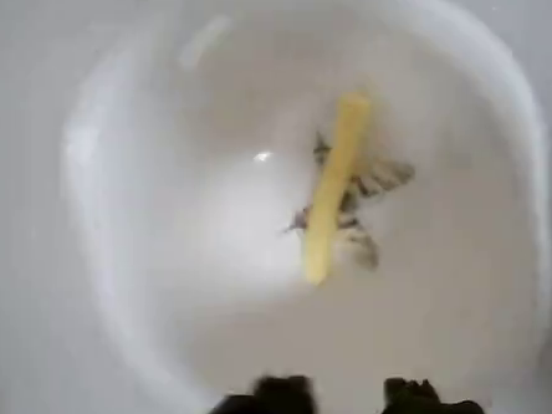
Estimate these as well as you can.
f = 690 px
Q1. How far does the pale-yellow veggie straw located at [336, 185] lie from the point of view of this shot in millimetres?
A1. 222 millimetres

Q2. Please compute the straight-line distance between pixel [313, 194] and pixel [407, 119]. In millimetres, please.
A2. 41 millimetres

Q3. Is pixel [59, 87] farther from the camera than pixel [322, 348]?
A3. yes

Q4. If you stretched a string from the pale-yellow veggie straw located at [336, 185] straight to pixel [349, 323], how long would it be in millimetres?
A4. 47 millimetres

Q5. Please identify which of pixel [42, 239] and pixel [335, 338] is nearest the camera.
A5. pixel [335, 338]

Q6. how far pixel [335, 338] from pixel [42, 239]
In millimetres, please.
A6. 153 millimetres

Q7. Estimate depth: pixel [349, 323]. In millimetres, please.
A7. 229 millimetres

